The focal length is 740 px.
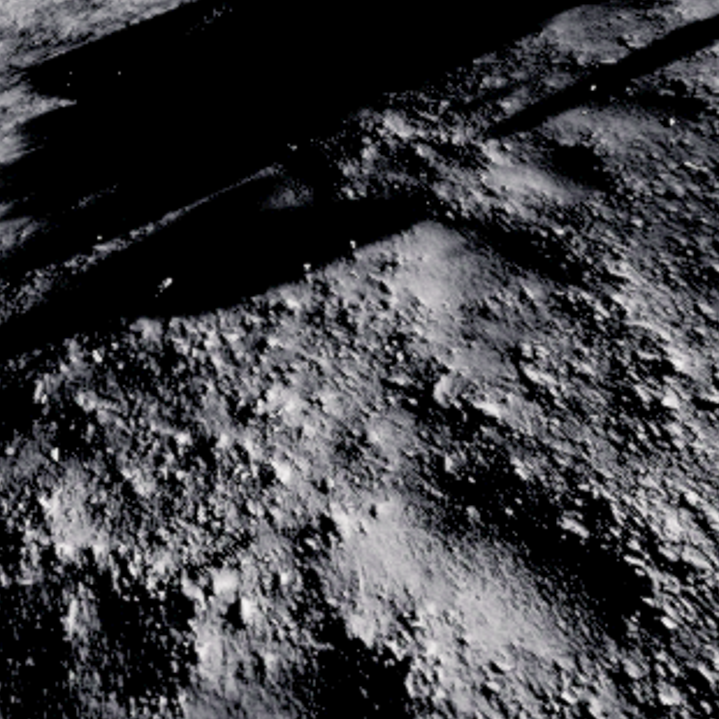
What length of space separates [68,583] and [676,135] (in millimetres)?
4939

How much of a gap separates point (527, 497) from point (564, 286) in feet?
5.19

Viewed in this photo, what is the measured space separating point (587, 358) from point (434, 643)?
1.78m

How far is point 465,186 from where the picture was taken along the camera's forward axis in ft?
17.4

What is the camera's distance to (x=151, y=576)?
3087 millimetres

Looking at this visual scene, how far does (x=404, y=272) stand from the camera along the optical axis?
179 inches

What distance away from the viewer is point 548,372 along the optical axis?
3880 mm

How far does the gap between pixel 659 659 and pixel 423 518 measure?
102cm

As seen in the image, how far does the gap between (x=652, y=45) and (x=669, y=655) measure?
5.47 meters

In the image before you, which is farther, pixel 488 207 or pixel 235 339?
pixel 488 207

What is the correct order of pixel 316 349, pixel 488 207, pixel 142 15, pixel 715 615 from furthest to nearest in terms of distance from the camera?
1. pixel 142 15
2. pixel 488 207
3. pixel 316 349
4. pixel 715 615

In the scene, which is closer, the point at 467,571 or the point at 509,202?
the point at 467,571

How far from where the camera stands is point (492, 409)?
3.70 m

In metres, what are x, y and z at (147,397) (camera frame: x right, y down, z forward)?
(-1.09, 0.19, 3.84)

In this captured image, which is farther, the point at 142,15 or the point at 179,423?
the point at 142,15

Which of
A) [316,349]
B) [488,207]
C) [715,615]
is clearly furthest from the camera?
[488,207]

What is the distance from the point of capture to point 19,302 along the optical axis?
4899mm

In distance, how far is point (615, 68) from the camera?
6.24 m

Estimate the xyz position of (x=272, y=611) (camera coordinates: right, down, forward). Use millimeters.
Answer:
(-339, 967, 2962)

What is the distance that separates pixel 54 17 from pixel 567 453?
26.6 m

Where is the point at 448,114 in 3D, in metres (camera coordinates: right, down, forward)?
(0.76, -2.10, 6.20)

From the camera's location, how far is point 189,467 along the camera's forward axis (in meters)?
3.49

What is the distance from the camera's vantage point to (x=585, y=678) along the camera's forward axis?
2743 mm
